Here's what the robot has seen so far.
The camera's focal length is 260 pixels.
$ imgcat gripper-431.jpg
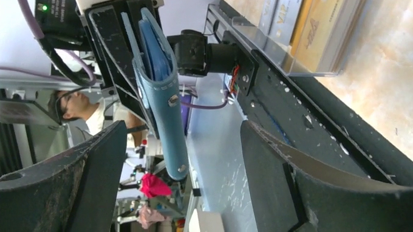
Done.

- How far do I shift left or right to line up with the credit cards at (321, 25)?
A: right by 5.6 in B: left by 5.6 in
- A: right by 5.6 in
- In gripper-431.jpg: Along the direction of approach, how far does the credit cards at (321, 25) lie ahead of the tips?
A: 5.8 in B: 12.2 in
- A: 5.8 in
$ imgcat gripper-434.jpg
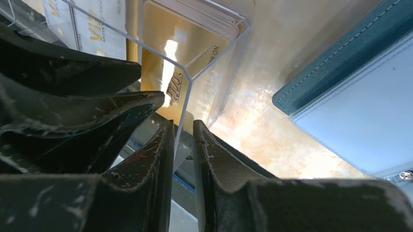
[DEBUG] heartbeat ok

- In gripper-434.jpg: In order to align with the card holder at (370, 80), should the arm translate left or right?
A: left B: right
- B: right
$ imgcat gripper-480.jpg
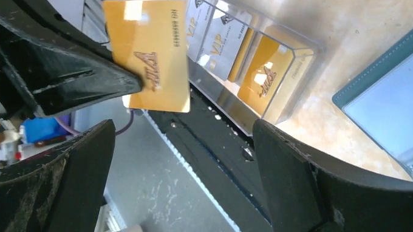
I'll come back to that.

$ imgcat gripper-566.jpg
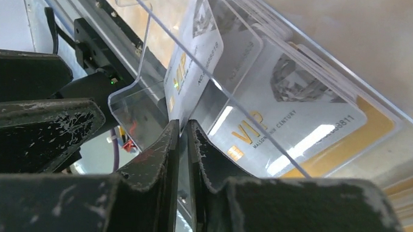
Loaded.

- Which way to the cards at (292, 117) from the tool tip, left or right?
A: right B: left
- A: right
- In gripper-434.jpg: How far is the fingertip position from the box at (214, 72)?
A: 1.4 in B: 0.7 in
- A: 1.4 in
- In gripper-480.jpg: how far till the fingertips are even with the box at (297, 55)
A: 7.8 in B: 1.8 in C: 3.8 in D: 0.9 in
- C: 3.8 in
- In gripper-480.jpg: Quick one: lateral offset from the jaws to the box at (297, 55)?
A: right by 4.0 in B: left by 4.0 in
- A: right by 4.0 in
